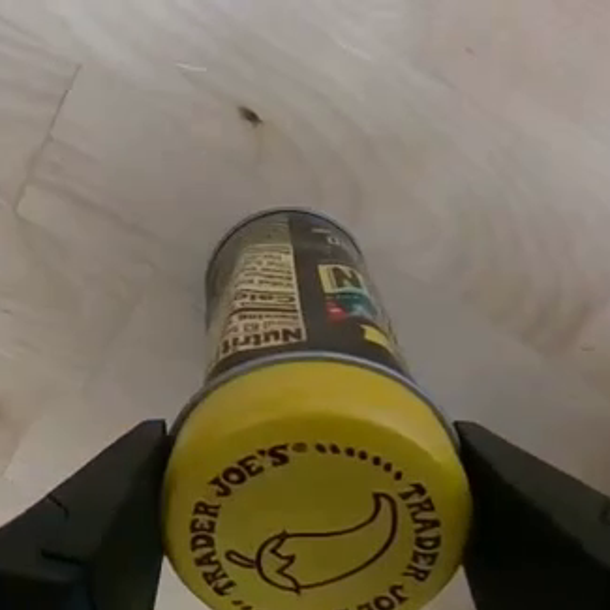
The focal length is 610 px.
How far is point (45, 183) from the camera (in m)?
0.175
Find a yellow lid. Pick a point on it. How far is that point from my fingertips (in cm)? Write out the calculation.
Where the fingertips would meet: pixel (312, 442), depth ≈ 10.9 cm
Yellow lid: pixel (320, 505), depth ≈ 8.7 cm
Ahead = object depth − fingertip depth = 8.7 − 10.9 = -2.2 cm
Right of the fingertips ≈ -0.1 cm
Down from the fingertips ≈ 0.5 cm
Total distance = √(ahead² + right² + down²) = √((-2.2)² + (-0.1)² + 0.5²) = 2.3 cm
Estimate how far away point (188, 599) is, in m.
0.246
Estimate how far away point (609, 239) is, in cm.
17.9
